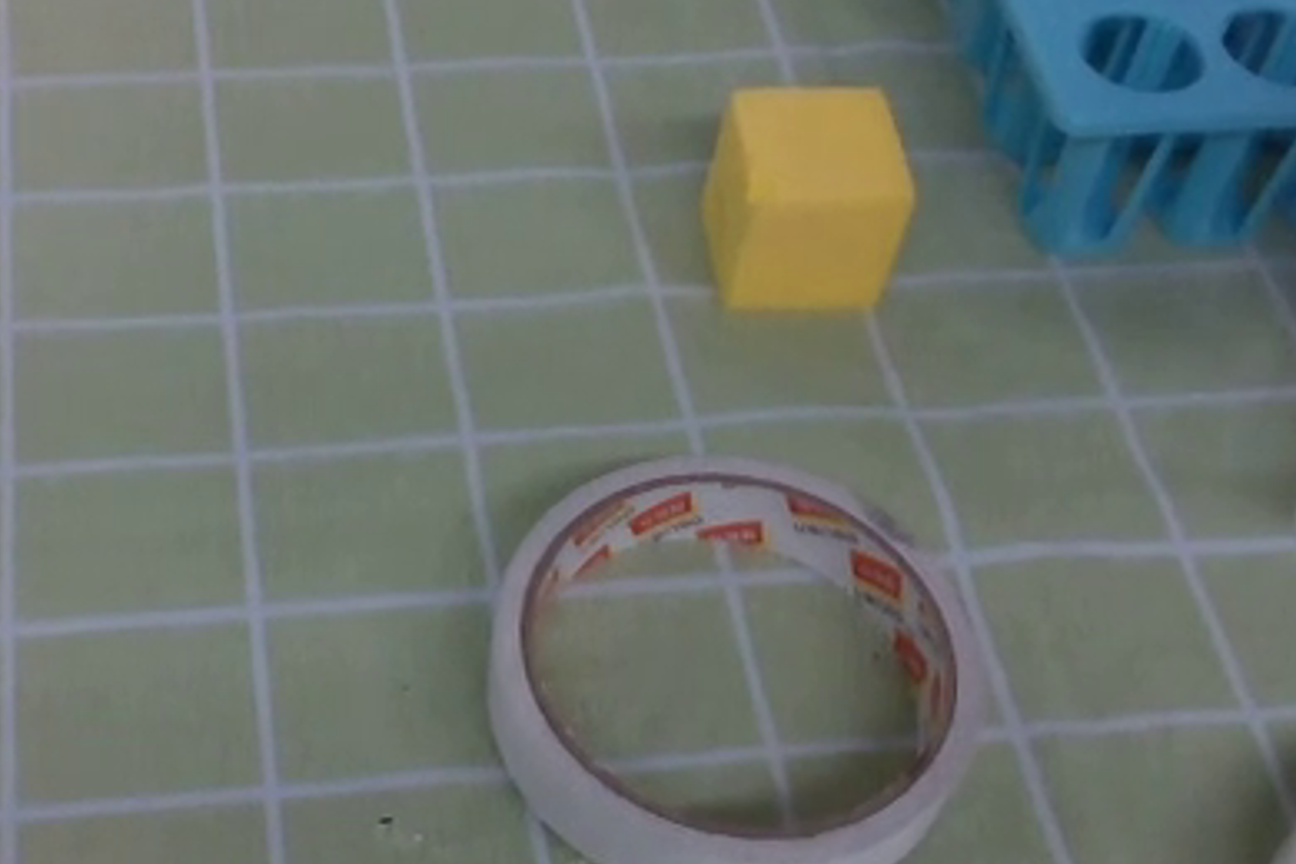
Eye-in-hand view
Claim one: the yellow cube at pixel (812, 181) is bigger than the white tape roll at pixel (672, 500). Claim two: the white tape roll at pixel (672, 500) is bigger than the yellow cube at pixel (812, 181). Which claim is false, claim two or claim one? claim one
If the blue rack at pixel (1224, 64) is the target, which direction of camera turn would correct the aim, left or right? right
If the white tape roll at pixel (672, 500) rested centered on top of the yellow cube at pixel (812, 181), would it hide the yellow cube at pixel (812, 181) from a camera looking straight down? yes
